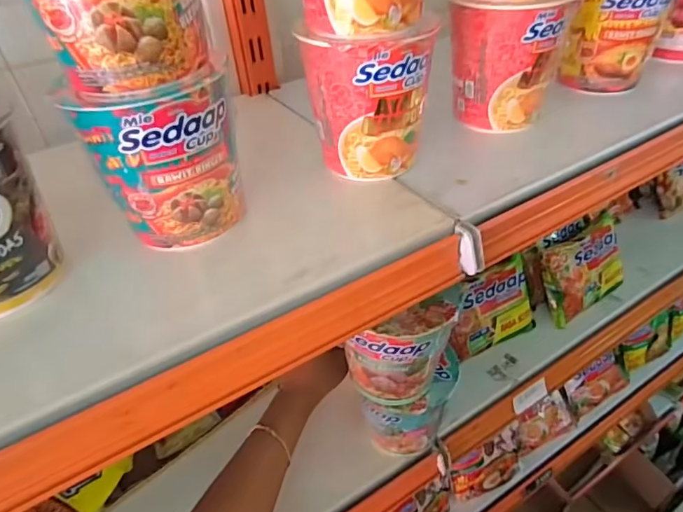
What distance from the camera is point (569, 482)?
111.4 cm

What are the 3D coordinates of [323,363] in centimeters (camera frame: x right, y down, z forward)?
(-1.8, 10.8, 48.7)

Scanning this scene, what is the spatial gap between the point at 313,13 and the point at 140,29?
0.122 metres

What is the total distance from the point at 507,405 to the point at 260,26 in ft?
1.726

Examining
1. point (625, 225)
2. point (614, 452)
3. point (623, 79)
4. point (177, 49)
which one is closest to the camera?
point (177, 49)

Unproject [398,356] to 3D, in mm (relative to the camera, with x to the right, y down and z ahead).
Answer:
(46, 82, 393)

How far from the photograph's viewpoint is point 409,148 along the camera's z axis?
1.267 feet

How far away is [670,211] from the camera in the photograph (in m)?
0.811

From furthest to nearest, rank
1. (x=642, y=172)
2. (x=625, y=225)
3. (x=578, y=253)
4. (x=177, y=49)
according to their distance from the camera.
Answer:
(x=625, y=225)
(x=578, y=253)
(x=642, y=172)
(x=177, y=49)

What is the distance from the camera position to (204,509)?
385 mm

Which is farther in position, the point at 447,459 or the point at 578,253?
the point at 578,253

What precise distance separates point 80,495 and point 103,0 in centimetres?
41.5

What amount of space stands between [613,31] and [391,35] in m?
0.268

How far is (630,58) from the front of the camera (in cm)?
46.7

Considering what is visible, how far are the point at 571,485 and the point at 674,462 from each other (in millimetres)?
723

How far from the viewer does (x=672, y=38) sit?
532mm

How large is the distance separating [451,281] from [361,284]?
7.2 cm

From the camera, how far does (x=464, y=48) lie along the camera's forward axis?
414 millimetres

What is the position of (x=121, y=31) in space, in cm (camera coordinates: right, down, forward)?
(-11.2, -11.5, 25.1)

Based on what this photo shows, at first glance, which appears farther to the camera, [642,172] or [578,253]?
[578,253]

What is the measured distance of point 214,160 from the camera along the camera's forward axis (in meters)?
0.314

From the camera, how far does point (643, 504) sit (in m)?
1.556

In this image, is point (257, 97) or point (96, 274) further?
point (257, 97)
